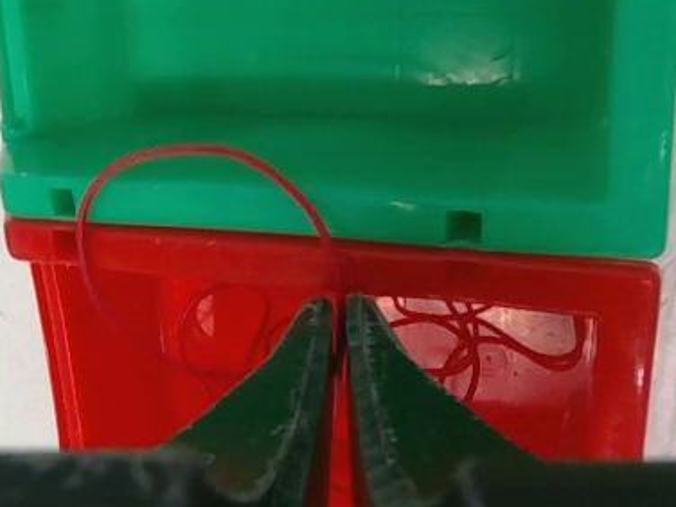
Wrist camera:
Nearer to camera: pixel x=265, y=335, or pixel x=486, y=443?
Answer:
Pixel x=486, y=443
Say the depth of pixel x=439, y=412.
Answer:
Around 89 millimetres
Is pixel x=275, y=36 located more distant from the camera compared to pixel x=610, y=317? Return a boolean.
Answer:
True
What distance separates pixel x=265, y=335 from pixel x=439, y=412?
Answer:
Around 170 millimetres
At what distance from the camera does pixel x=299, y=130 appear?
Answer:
Around 208 millimetres
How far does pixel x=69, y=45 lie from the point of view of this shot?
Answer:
Around 218 millimetres
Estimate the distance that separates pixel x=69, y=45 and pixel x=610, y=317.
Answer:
Around 163 millimetres
